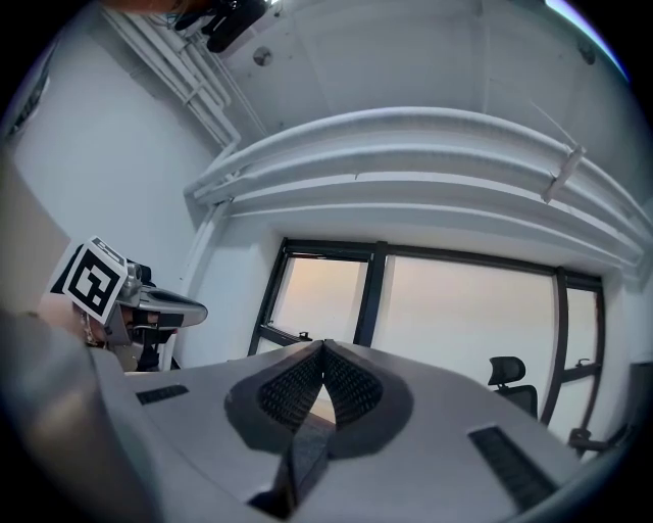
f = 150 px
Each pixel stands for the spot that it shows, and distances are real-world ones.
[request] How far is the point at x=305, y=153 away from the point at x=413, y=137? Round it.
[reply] about 0.97 meters
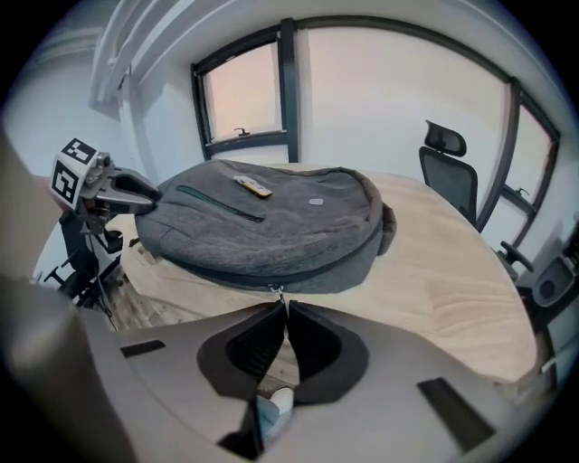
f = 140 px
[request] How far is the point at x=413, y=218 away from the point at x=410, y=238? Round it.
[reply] about 0.08 meters
